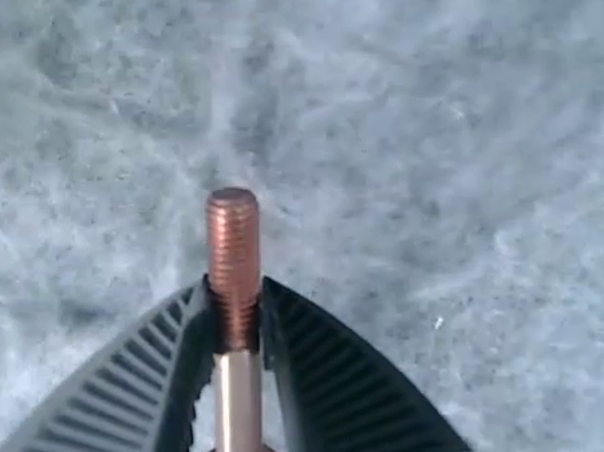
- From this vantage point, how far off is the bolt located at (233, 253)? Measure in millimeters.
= 116
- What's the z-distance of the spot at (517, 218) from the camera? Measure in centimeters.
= 13.5
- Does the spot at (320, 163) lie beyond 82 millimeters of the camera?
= Yes.
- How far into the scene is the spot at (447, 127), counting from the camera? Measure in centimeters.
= 12.8
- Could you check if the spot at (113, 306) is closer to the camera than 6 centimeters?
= No.
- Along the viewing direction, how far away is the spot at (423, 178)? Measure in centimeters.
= 13.3
